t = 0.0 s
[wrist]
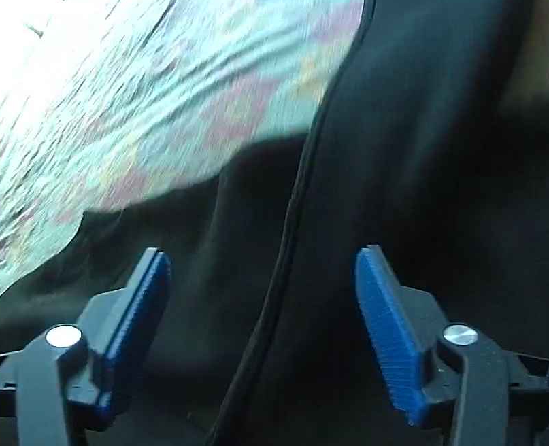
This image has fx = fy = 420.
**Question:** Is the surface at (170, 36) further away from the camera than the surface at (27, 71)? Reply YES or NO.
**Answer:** NO

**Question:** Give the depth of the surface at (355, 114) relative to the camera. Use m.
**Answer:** 0.21 m

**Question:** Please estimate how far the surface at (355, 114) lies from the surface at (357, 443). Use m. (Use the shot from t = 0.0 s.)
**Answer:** 0.16 m

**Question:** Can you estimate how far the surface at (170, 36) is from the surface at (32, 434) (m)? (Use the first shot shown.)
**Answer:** 0.56 m

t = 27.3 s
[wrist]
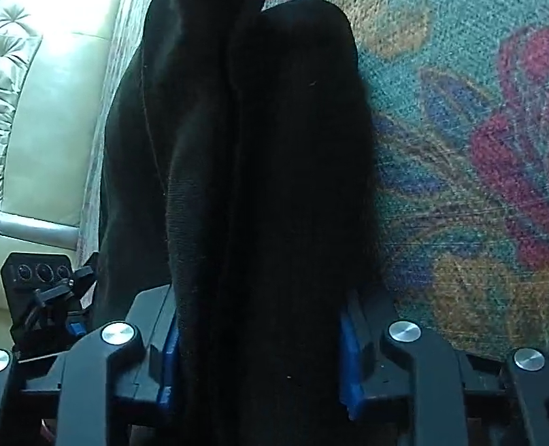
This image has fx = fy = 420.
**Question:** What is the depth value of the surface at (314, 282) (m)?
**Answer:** 0.10 m

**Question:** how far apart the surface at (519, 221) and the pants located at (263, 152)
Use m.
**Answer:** 0.06 m

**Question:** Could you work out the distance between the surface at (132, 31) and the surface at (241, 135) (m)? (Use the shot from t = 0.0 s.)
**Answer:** 0.48 m

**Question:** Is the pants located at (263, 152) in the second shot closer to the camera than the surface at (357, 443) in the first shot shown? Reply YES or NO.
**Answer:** YES

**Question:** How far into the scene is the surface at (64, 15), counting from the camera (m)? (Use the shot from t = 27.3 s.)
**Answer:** 1.17 m

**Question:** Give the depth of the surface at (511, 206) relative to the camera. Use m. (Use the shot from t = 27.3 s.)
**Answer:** 0.08 m

